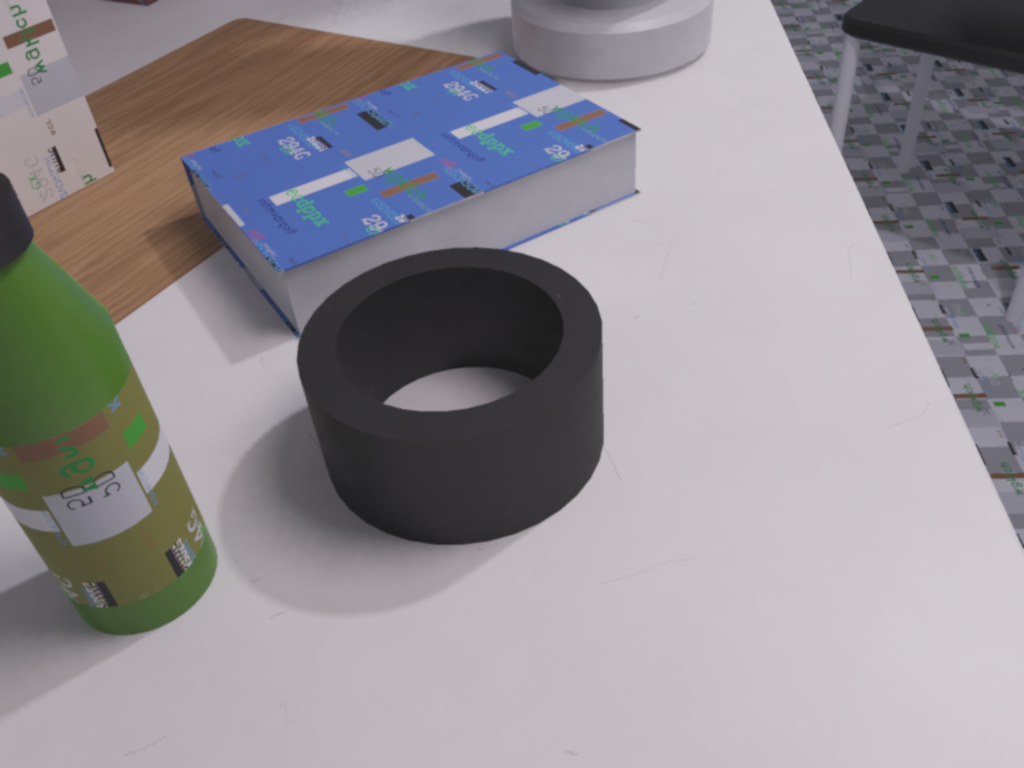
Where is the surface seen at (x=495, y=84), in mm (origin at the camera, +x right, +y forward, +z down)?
(-9, 483, -156)

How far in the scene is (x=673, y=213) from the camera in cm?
44.1

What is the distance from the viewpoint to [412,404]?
1.163 feet

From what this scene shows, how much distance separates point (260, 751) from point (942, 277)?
5.784 ft

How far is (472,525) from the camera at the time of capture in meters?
0.296

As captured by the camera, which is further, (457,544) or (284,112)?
(284,112)

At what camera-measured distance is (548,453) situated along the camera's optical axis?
0.948 ft

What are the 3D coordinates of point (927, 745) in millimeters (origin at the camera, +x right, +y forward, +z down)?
(108, 241, 94)

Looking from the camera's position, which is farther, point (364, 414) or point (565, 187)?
point (565, 187)

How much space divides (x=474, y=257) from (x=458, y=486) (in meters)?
0.096

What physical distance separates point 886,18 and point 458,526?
60.32 inches

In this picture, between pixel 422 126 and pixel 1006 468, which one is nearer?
pixel 422 126

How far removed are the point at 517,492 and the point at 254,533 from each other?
0.303ft

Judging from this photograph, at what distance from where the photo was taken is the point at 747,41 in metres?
0.584

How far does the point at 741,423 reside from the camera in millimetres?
334

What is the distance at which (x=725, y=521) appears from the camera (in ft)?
0.988

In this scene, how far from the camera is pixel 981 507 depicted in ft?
0.976
